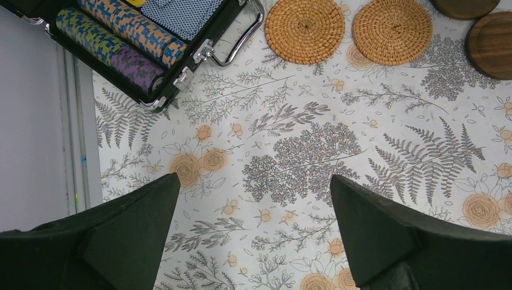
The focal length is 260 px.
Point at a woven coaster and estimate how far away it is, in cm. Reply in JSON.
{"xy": [304, 25], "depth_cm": 35.0}
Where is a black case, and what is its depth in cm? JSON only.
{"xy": [180, 75], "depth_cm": 32.3}
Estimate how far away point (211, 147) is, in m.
0.343
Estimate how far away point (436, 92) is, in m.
0.326
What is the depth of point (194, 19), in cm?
33.7
